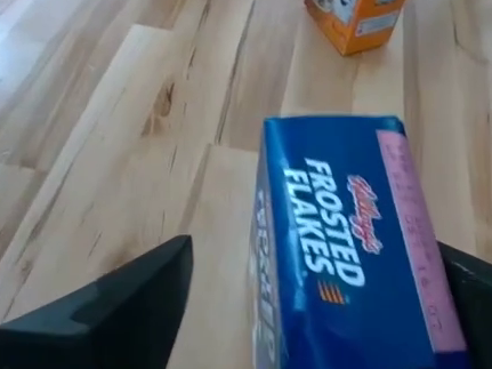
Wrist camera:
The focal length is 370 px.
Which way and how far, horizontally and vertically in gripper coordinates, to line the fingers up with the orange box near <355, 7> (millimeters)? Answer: Move the gripper 48 millimeters right and 87 millimeters up.
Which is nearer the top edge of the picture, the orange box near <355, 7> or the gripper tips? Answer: The orange box near <355, 7> is nearer the top of the picture than the gripper tips.
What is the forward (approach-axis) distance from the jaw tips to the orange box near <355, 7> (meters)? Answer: 0.192 meters ahead.
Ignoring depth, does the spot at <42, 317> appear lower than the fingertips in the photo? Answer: Yes.
